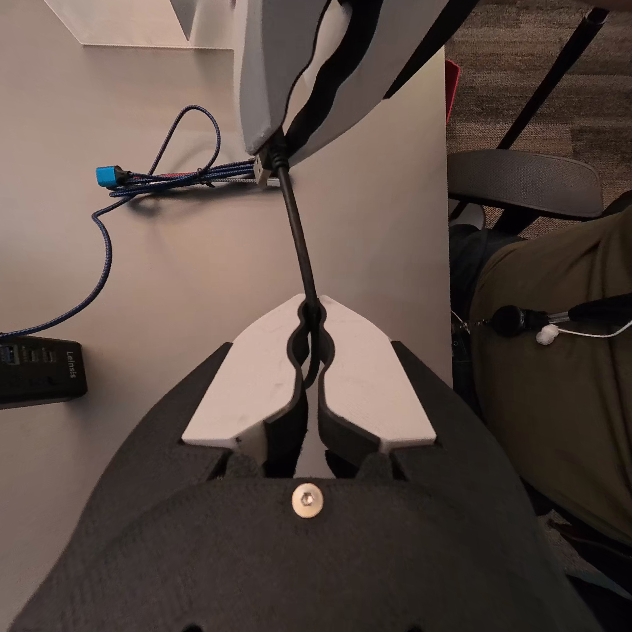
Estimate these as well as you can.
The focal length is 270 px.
Question: The pale table at <171, 256> — depth? A rough figure will do.
Answer: 26cm, roughly.

Question: Does the dark chair at <523, 184> lie farther from the camera than point <372, 256>?
Answer: yes

Question: between point <556, 25> and point <365, 61> which is further from camera
Answer: Point <556, 25> lies farther out.

Question: I'd like to know the distance between the pale table at <171, 256> and the dark chair at <523, 184>. A rough figure will do.
Answer: Around 48cm.

Question: Guess how far point <451, 126> is from the lens. A rough figure will do.
Answer: Around 111cm.

Question: How far away does point <114, 273> sit from the point where this was shot? A rough figure will do.
Answer: About 25cm from the camera.

